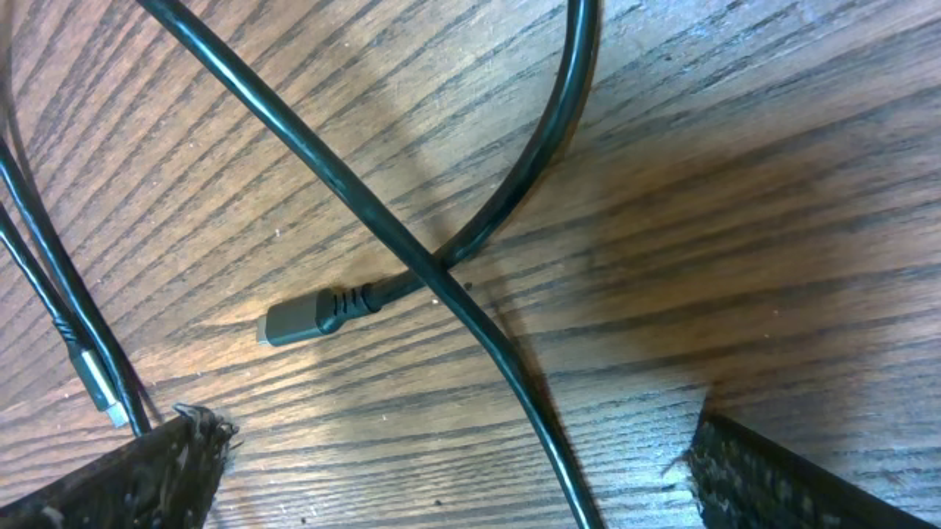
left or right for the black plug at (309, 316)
left
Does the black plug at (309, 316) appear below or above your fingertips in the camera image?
above
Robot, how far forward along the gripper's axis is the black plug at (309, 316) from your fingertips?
2.7 centimeters
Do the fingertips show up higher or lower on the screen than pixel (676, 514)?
higher
